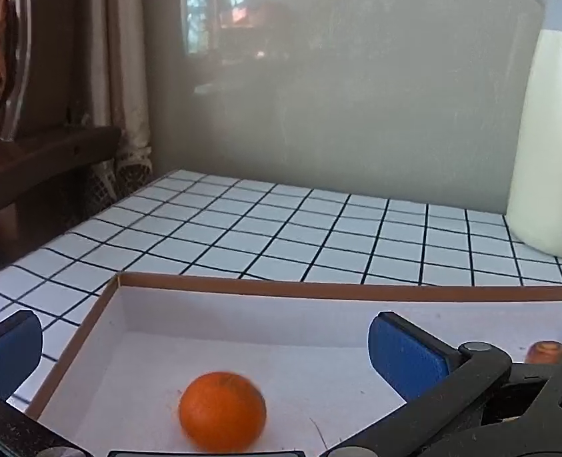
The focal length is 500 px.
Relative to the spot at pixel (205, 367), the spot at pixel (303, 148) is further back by 14.1 inches.
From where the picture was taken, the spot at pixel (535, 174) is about 17.9 inches away.
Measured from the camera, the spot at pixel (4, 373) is 4.1 inches away.
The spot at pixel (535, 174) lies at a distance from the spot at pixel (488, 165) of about 5.3 inches.
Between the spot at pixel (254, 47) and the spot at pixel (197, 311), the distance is 16.8 inches.
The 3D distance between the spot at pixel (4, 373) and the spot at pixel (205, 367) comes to 7.8 inches.
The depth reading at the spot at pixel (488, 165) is 23.1 inches.
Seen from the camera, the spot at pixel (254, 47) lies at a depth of 24.6 inches.
